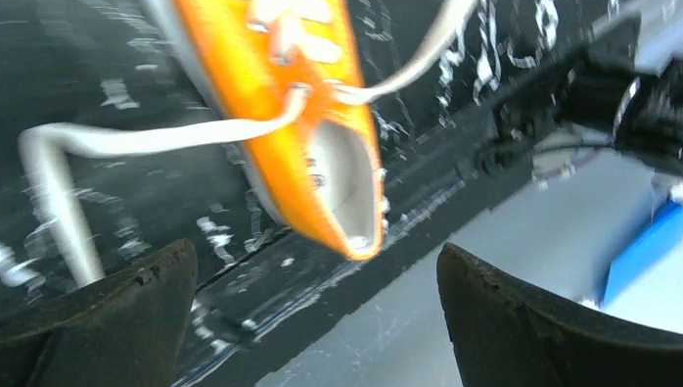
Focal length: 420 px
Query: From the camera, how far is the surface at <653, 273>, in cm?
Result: 83.9 centimeters.
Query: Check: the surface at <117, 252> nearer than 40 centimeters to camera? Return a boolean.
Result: True
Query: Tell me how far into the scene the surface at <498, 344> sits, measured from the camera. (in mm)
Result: 98 millimeters.
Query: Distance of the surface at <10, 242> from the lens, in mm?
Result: 203 millimeters.
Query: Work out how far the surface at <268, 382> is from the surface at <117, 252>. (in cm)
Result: 18.9 centimeters.
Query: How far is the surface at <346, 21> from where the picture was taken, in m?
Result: 0.257 meters.
